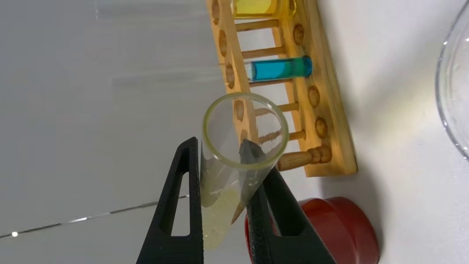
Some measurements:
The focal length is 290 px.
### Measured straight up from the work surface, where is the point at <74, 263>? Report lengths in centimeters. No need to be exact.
about 31 centimetres

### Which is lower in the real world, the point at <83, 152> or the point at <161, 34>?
the point at <161, 34>

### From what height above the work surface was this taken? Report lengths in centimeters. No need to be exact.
about 17 centimetres

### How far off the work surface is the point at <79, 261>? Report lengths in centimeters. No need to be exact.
about 30 centimetres

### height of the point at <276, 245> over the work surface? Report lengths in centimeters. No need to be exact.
about 14 centimetres

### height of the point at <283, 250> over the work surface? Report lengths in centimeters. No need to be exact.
about 14 centimetres

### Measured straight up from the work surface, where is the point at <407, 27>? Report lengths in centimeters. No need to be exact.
about 0 centimetres

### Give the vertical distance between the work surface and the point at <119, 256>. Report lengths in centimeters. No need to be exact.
about 24 centimetres

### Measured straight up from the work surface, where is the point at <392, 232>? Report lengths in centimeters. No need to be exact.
about 0 centimetres

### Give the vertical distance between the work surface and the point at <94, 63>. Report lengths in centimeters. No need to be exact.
about 22 centimetres

